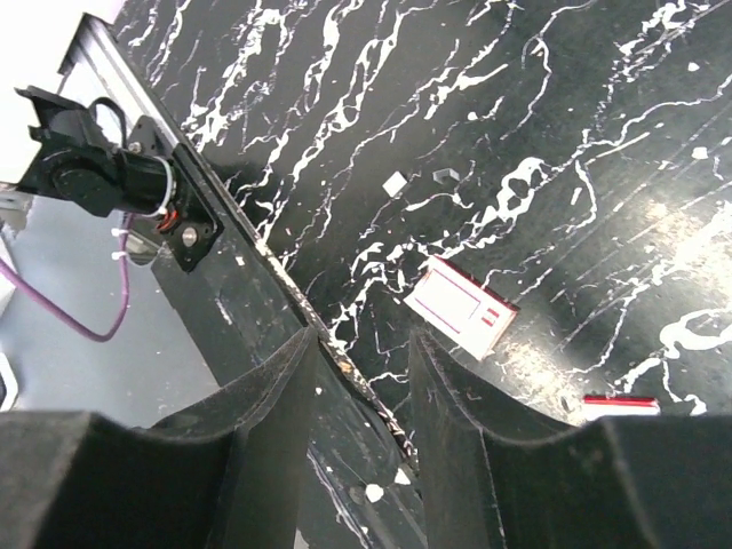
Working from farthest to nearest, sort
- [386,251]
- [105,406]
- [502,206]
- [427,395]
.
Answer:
1. [105,406]
2. [386,251]
3. [502,206]
4. [427,395]

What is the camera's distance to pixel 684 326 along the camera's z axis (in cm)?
24.4

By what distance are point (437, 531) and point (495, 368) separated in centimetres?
21.8

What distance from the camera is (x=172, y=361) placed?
48.2 cm

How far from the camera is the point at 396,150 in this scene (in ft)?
1.128

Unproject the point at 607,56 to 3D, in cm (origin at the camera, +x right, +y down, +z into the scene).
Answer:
(14.6, -13.5, 26.8)

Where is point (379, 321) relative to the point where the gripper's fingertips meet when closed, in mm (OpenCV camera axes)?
(11, 13, 197)

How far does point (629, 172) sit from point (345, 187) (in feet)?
0.663

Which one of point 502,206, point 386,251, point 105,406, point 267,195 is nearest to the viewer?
point 502,206

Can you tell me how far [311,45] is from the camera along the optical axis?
1.287 ft

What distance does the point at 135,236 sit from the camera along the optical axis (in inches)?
20.64

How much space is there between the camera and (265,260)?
0.416 m

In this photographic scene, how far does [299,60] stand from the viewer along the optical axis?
0.400 metres

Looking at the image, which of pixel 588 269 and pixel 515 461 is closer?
pixel 515 461

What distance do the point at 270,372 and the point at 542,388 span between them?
0.228 meters

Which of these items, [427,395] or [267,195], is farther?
[267,195]

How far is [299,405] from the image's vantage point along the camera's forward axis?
0.354 feet

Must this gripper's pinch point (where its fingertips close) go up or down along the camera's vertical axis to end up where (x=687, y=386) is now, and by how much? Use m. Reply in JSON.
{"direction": "down", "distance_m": 0.039}

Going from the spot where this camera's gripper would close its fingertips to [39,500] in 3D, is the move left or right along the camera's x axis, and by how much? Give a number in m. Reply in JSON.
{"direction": "left", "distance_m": 0.020}

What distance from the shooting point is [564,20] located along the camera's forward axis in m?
0.282

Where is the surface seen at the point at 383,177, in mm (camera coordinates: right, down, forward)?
(13, -79, 349)

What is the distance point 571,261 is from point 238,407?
247 mm

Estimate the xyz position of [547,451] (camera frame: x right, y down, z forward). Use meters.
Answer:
(0.017, 0.016, 0.042)

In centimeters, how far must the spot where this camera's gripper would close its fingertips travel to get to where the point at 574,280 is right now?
18.1

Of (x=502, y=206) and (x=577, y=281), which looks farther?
(x=502, y=206)

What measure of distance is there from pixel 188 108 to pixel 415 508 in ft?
1.469

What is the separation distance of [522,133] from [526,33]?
2.63 inches
